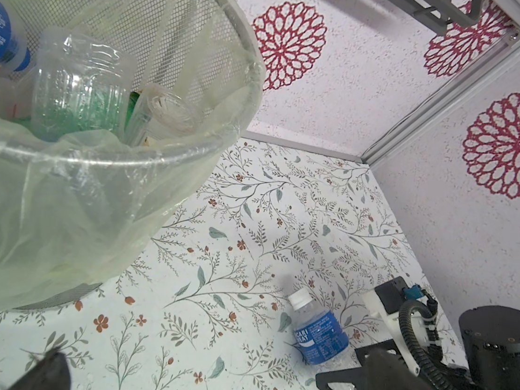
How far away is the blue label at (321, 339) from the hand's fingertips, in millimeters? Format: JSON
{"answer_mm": 365}
